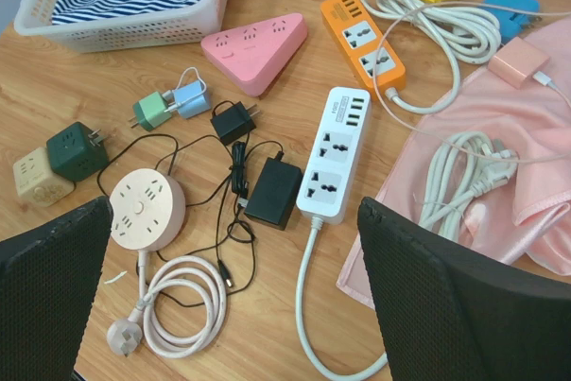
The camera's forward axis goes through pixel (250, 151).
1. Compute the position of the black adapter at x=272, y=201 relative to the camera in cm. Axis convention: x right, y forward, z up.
(2.5, 45.2, -5.5)
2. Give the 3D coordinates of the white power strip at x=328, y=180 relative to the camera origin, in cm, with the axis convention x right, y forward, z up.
(8.5, 44.4, -3.1)
